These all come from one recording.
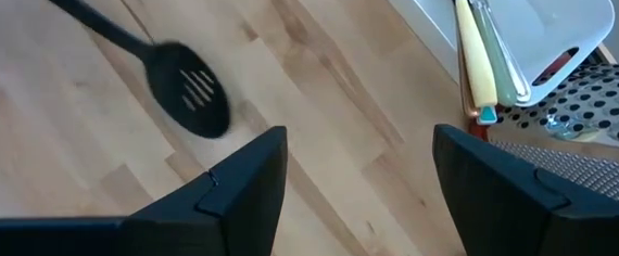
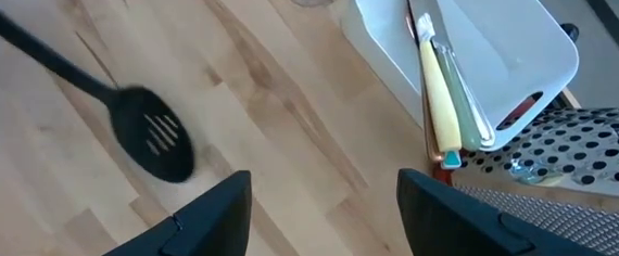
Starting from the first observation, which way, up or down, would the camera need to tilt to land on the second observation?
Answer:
up
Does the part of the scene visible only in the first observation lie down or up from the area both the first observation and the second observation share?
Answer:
down
